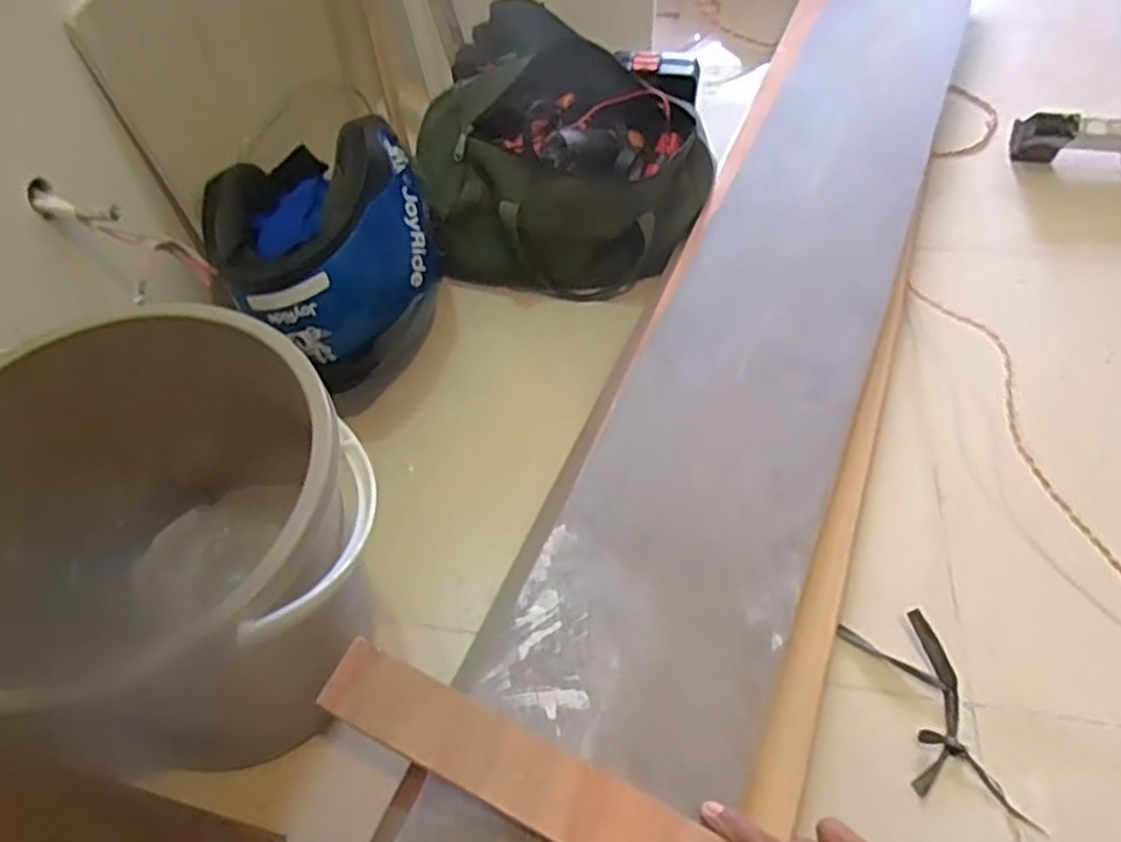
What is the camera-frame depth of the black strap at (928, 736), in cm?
65.0
